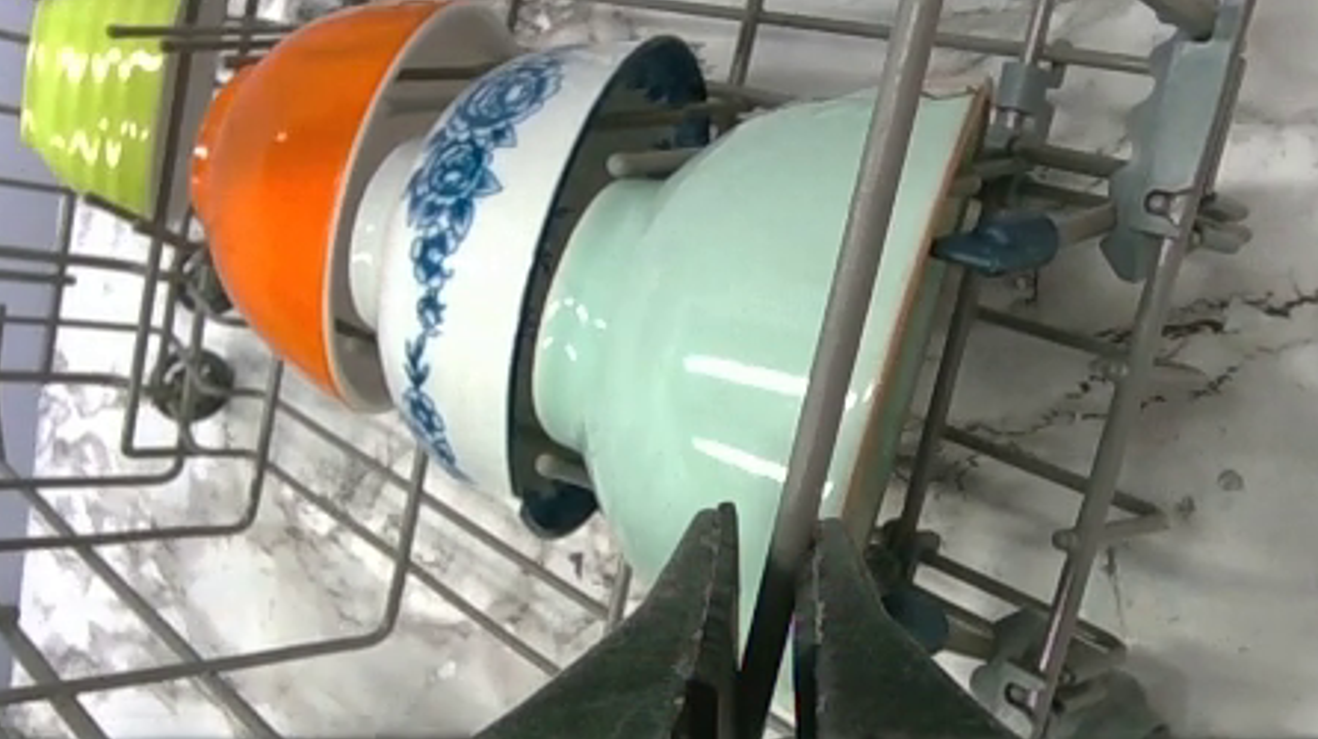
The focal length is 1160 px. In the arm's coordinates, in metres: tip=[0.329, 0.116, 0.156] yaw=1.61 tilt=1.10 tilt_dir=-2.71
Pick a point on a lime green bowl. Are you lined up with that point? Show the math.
Lime green bowl: at (93, 87)
Spot straight below the gripper: (1199, 522)
Error right in the image ≈ -0.364 m
Error up in the image ≈ 0.161 m
Image right, in the arm's axes = (cos(yaw), sin(yaw)) = (cos(1.61), sin(1.61)) = (-0.039, 0.999)
Image up, in the arm's axes = (-sin(yaw), cos(yaw)) = (-0.999, -0.039)
Move = error right × image right + error up × image up = -0.364 × (-0.039, 0.999) + 0.161 × (-0.999, -0.039) = (-0.147, -0.370) m
Goal = tip + move = (0.329, 0.116) + (-0.147, -0.370) = (0.182, -0.254) m
Distance to move = √((-0.147)² + (-0.370)²) = 0.398 m
Lined up (within 0.02 m)? 0.398 ≥ 0.02, so no
